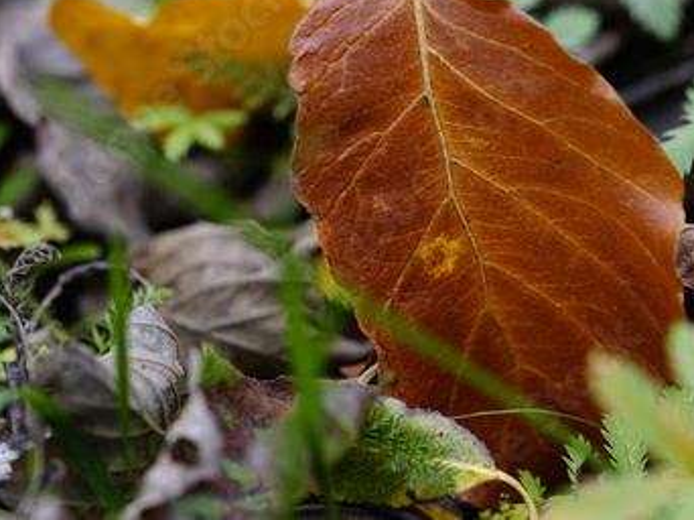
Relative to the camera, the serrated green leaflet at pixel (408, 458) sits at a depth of 19.6 cm.
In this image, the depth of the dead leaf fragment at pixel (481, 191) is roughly 21.2 cm.
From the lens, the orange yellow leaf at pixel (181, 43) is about 30.5 cm away.
